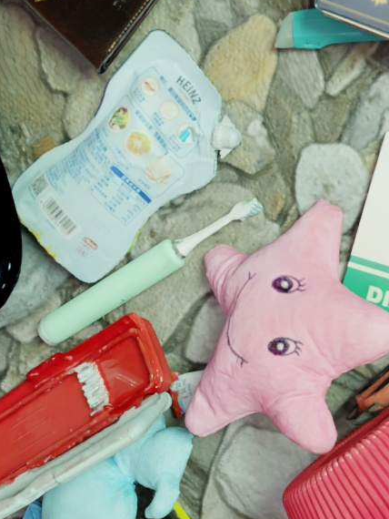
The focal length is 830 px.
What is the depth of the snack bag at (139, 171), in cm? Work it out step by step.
Opposite edges: (206, 77), (47, 253)
True size ≈ 18.7 cm
Apparent size = √((206 - 47)² + (253 - 77)²) = 237 px
Depth = focal length × true size / apparent size = 830 × 18.7 / 237 = 65.5 cm
